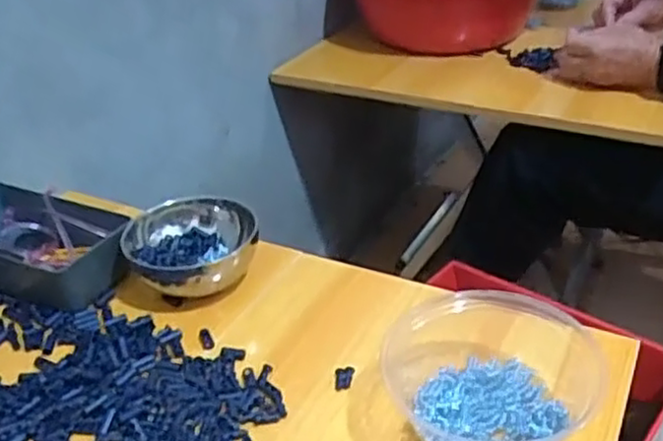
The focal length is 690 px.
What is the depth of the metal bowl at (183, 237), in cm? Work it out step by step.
Endpoints: (120, 243), (257, 243)
Physical span ~ 11.9 cm
Span in pixels = 257 - 120 = 137 px
Distance = focal length * physical span / span in pixels = 690 * 11.9 / 137 = 59.9 cm
